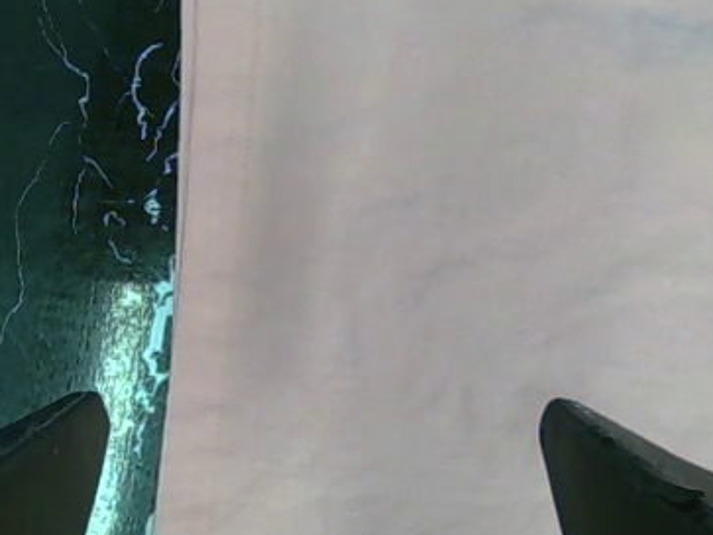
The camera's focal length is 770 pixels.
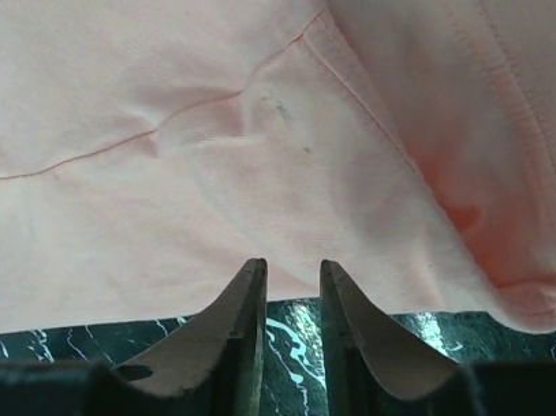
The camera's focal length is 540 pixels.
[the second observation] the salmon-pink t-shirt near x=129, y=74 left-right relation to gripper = left
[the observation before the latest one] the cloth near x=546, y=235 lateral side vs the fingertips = right
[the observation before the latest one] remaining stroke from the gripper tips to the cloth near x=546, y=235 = 163 millimeters
